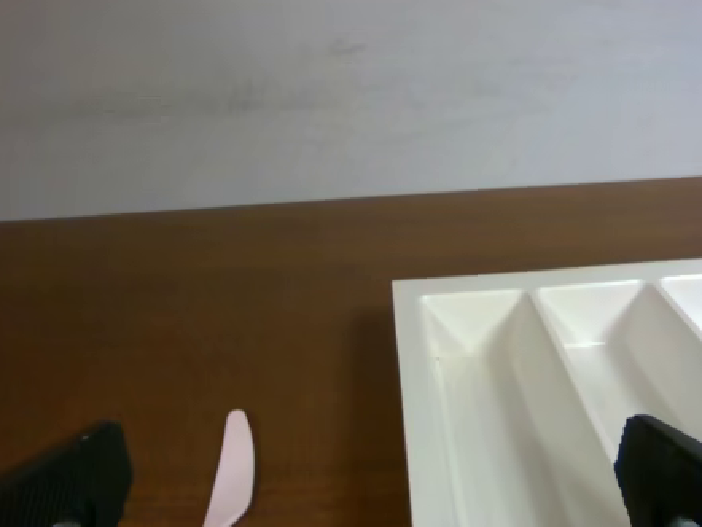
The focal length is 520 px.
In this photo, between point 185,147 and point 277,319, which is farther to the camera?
point 185,147

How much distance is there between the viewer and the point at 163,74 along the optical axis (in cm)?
56.3

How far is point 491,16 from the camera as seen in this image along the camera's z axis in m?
0.52

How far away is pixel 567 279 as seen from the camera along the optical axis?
0.34 metres

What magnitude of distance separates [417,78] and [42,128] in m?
0.43

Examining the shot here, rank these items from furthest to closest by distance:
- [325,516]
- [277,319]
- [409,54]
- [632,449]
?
[409,54], [277,319], [325,516], [632,449]

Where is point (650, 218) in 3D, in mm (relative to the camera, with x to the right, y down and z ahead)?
(305, -45, 508)

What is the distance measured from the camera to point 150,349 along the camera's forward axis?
0.41m

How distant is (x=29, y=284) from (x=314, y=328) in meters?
0.31

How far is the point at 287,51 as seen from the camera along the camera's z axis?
545mm

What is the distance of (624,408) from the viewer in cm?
30.8

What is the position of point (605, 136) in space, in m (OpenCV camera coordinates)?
(0.290, -0.145, 0.571)

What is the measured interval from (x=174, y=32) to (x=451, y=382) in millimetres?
450

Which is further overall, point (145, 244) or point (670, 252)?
point (145, 244)

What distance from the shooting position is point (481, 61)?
538 millimetres

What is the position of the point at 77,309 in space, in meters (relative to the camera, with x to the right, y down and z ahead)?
(-0.243, 0.041, 0.471)

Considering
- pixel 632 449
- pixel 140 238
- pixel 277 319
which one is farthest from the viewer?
pixel 140 238

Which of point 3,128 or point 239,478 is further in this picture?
point 3,128

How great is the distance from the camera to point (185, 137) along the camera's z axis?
0.60m

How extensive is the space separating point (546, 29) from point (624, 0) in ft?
0.26

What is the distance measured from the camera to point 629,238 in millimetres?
482

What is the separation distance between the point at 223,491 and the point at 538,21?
1.674 feet

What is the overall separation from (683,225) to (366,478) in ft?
1.35
